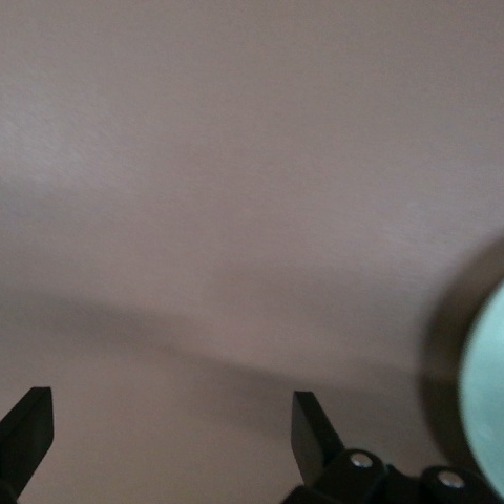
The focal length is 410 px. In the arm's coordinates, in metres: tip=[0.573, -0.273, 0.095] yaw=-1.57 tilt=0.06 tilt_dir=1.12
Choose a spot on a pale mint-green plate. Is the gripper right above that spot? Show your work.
Pale mint-green plate: at (495, 380)
Spot straight below the gripper: (190, 342)
Error right in the image ~ 0.185 m
Error up in the image ~ -0.022 m
Image right, in the arm's axes = (cos(yaw), sin(yaw)) = (cos(-1.57), sin(-1.57)) = (0.001, -1.000)
Image up, in the arm's axes = (-sin(yaw), cos(yaw)) = (1.000, 0.001)
Move = error right * image right + error up * image up = 0.185 * (0.001, -1.000) + (-0.022) * (1.000, 0.001) = (-0.022, -0.185) m
Target = tip + move = (0.573, -0.273) + (-0.022, -0.185) = (0.551, -0.458) m
Distance to move = sqrt((-0.022)**2 + (-0.185)**2) = 0.186 m
Lined up (within 0.02 m)? 0.186 >= 0.02, so no
